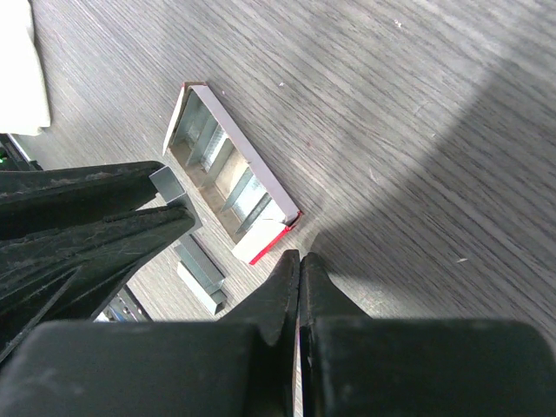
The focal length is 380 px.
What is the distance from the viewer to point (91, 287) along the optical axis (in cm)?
13.5

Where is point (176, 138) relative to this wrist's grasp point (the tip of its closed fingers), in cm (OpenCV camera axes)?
(-5.3, -5.1, 2.3)

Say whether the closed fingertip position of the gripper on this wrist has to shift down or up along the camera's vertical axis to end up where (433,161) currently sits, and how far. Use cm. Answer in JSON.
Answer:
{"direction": "up", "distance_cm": 3.3}

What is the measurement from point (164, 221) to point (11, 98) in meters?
0.261

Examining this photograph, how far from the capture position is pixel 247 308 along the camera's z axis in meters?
0.087

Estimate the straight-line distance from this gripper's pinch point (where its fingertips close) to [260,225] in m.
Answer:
0.020

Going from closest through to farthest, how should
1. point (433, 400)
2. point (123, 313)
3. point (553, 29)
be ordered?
1. point (433, 400)
2. point (553, 29)
3. point (123, 313)

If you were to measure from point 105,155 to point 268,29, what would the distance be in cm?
18.5

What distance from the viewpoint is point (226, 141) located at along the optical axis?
15.1 cm

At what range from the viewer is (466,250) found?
102 millimetres

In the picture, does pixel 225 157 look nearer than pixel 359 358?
No

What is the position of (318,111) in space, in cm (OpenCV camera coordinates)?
(1.3, -3.1, 12.1)

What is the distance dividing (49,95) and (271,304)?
0.293 m

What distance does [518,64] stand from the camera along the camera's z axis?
0.253ft

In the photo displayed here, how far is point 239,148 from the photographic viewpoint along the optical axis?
0.479 feet

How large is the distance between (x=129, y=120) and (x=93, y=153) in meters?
0.080

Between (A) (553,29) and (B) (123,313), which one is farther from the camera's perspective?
(B) (123,313)

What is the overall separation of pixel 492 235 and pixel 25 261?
0.124 meters

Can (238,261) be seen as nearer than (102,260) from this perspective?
No

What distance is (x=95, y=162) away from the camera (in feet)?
0.938

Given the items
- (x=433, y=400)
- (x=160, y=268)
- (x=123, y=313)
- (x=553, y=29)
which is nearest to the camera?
(x=433, y=400)

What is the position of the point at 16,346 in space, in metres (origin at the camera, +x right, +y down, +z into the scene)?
(-0.078, 0.041, 0.117)

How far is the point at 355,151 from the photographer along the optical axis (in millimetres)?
116

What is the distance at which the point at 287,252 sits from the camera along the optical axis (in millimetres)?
143

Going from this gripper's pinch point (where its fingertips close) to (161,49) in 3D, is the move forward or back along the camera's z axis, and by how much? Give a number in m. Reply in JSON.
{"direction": "forward", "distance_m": 0.022}

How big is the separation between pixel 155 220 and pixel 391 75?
0.086 metres

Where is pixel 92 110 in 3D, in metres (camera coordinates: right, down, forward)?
(-0.119, -0.063, 0.252)
